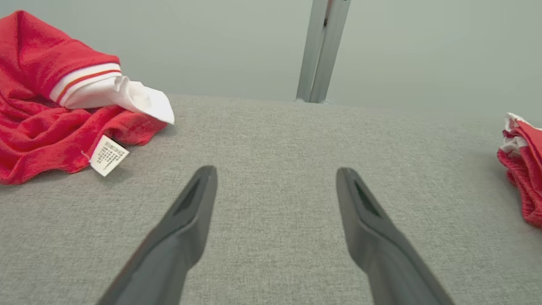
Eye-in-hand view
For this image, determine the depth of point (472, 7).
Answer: Looks like 0.655 m.
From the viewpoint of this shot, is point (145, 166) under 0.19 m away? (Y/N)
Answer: N.
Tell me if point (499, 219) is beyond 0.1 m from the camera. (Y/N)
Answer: Y.
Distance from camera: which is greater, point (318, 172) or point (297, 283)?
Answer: point (318, 172)
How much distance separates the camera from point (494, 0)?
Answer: Close to 0.650 m.
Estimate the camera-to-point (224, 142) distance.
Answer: The camera is 0.300 m from point (224, 142).
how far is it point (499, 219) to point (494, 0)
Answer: It's about 0.624 m.
